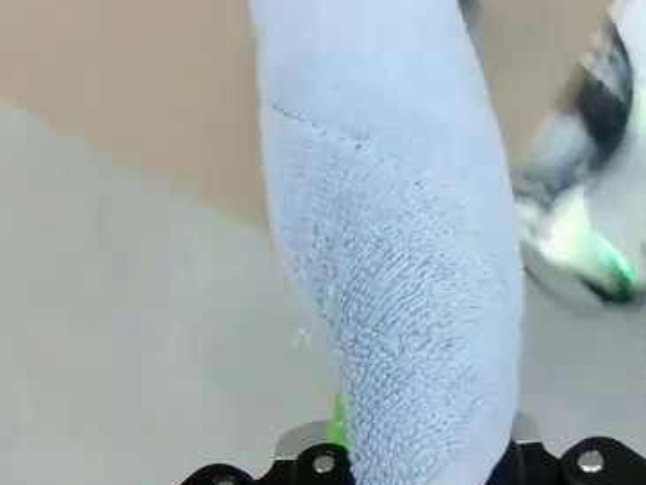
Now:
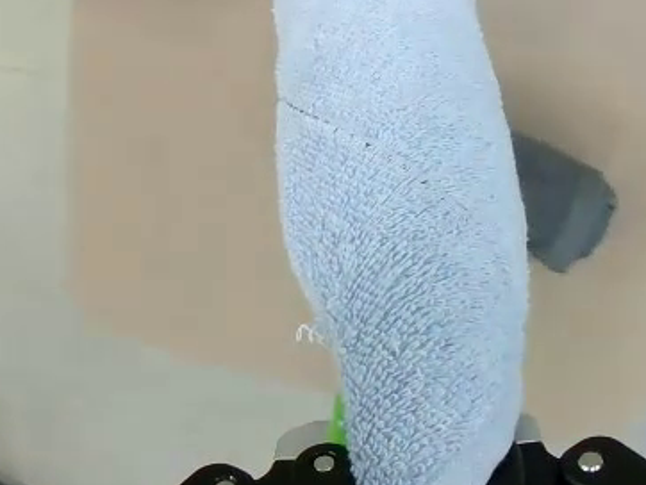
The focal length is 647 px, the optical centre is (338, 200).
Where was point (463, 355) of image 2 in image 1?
moved
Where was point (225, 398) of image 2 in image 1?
[33, 273]
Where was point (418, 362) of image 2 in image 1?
moved
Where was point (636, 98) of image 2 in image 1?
out of view
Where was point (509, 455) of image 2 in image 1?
on the gripper
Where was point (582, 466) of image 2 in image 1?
on the gripper
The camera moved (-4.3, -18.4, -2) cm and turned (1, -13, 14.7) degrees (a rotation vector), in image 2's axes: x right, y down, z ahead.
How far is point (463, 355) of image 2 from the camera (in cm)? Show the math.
Match in image 1: it moved, so can't triangulate
Depth by eye ~ 10.4 cm
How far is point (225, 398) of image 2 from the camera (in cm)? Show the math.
Match in image 1: (33, 273)
Lens distortion: too large to triangulate
Depth by eye ~ 176.6 cm
